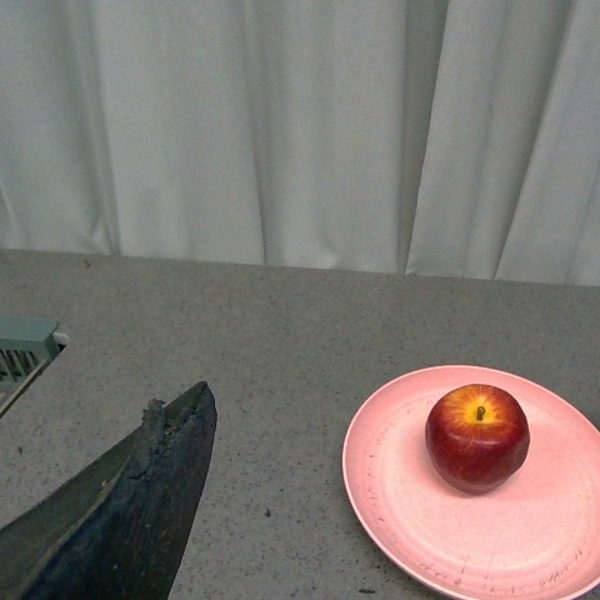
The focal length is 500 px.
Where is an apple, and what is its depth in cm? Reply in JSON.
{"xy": [476, 425], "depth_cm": 37.4}
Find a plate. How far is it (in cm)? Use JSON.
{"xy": [545, 536], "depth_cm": 37.2}
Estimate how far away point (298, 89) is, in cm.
57.7
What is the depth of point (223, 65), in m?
0.56
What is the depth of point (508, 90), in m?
0.57
